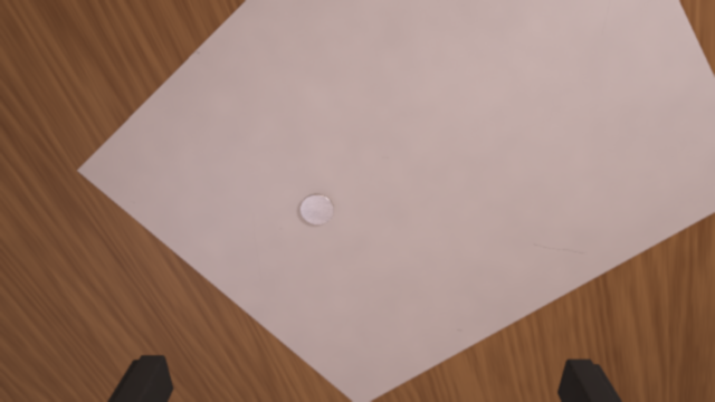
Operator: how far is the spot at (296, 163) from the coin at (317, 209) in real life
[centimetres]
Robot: Straight line: 3.5cm.
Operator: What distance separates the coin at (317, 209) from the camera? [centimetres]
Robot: Roughly 29.9cm from the viewpoint.
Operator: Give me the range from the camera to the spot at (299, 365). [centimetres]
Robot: Its depth is about 36.9cm.
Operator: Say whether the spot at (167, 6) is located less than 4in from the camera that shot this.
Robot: nope
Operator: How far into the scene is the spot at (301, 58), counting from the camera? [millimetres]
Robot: Maybe 256mm.
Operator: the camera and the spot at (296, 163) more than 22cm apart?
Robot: yep
